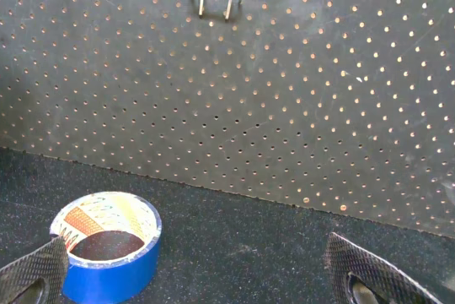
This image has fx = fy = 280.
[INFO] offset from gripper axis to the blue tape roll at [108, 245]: left: 92 mm and down: 139 mm
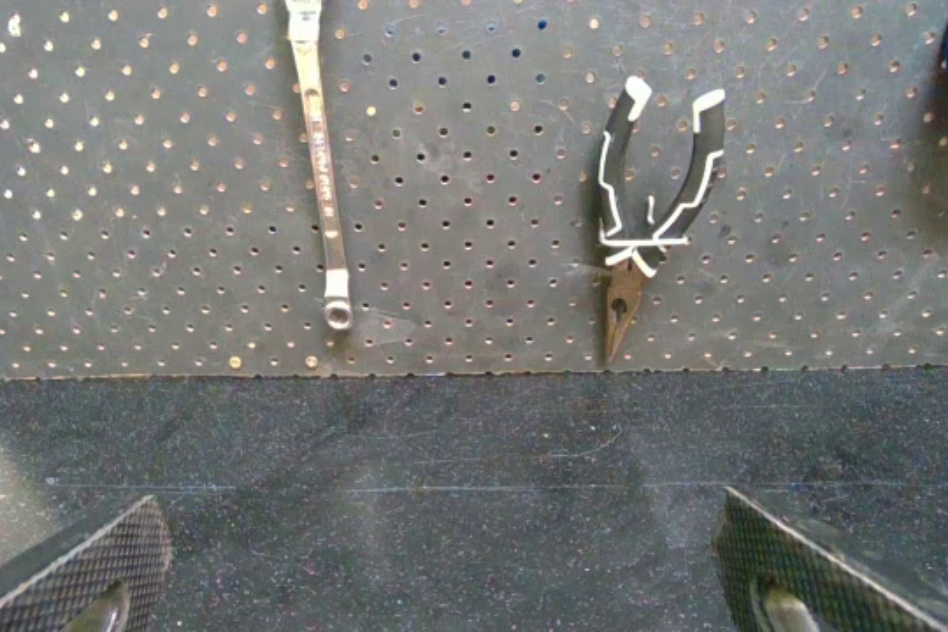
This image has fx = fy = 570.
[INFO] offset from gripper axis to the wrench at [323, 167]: left: 71 mm and up: 9 mm
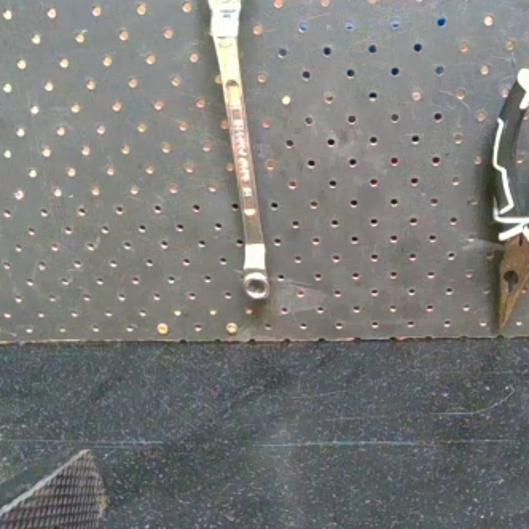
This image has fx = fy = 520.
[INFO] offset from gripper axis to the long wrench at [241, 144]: left: 71 mm and up: 14 mm
